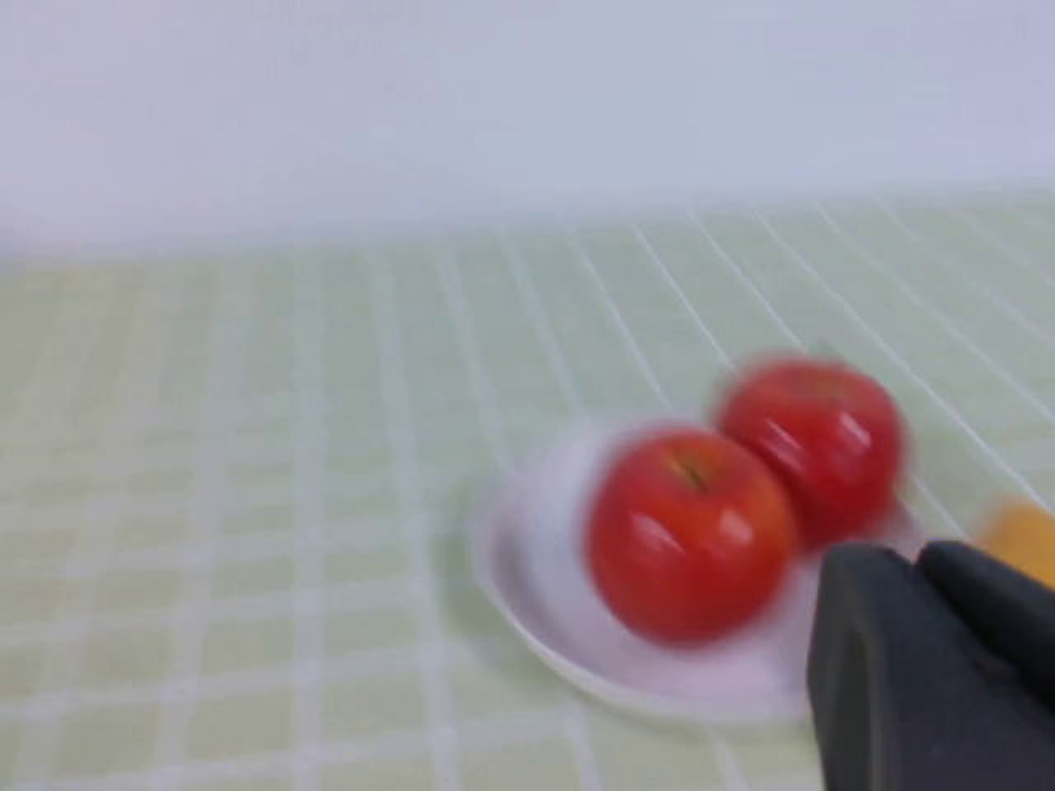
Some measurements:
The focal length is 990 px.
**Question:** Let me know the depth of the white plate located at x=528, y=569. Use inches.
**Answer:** About 17.2 in

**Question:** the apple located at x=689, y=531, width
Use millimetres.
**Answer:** About 74 mm

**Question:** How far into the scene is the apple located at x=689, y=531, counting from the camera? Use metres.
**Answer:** About 0.347 m

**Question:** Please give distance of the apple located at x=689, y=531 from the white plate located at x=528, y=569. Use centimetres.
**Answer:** About 10.8 cm

